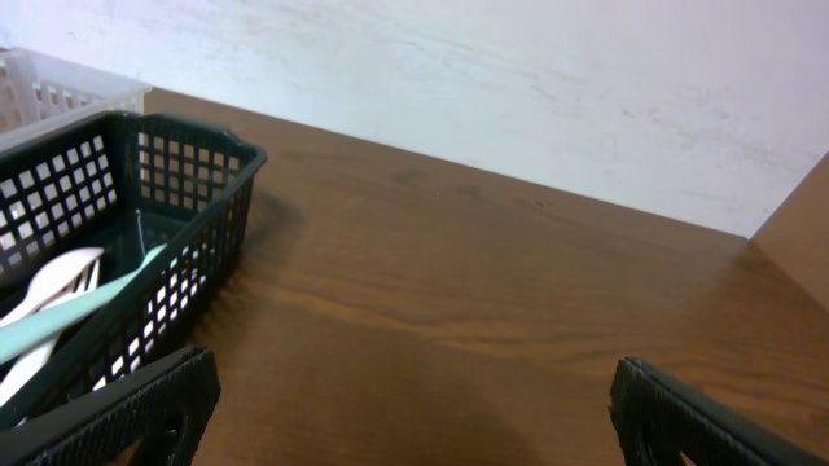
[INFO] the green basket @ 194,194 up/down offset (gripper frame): down by 0.043 meters
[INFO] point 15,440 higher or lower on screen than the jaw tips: lower
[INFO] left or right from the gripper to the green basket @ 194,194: left
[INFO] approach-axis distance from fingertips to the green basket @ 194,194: 0.250 meters
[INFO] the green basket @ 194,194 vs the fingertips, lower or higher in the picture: higher
